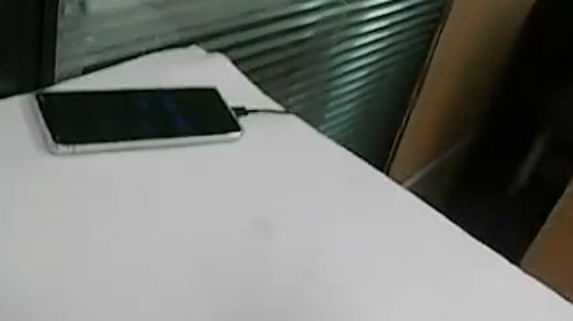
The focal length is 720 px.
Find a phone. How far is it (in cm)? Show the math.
Pixel: (136, 117)
Edges: (44, 119), (233, 112)
Size in the image = √((233 − 44)² + (119 − 112)²) = 189 px
Real size ≈ 16.8 cm
Distance from the camera = focal length × real size ÷ size in the image = 720 × 16.8 ÷ 189 = 64.0 cm
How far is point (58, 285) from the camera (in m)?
0.484
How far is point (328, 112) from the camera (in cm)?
116.9
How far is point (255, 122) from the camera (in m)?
0.706
